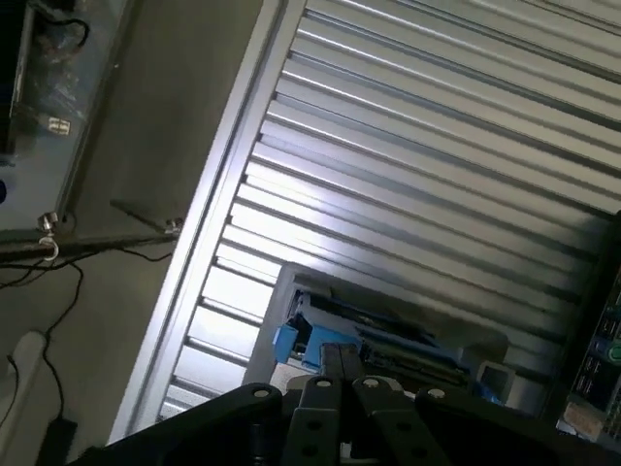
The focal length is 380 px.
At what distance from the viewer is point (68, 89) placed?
103.7 centimetres

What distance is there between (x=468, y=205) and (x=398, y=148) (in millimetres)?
82

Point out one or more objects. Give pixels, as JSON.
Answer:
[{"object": "disk", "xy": [398, 343]}]

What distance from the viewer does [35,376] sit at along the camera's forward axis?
1.21 metres

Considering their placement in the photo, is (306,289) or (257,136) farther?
(257,136)

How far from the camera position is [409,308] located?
34.6cm

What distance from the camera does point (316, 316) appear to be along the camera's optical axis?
22.1 cm

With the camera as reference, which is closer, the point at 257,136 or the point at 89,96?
the point at 257,136

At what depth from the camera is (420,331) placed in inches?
11.96

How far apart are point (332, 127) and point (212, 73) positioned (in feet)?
3.21

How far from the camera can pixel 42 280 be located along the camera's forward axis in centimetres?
121.2

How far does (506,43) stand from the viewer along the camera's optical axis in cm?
34.1

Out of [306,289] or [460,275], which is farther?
[460,275]

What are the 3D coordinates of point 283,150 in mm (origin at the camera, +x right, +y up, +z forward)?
(-24, 79, 350)

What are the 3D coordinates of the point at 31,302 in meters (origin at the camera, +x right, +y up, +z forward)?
(-0.895, -0.209, 1.214)

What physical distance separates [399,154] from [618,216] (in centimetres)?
19.7

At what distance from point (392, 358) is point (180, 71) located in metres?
1.23

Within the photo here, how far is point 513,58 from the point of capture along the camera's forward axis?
1.117ft
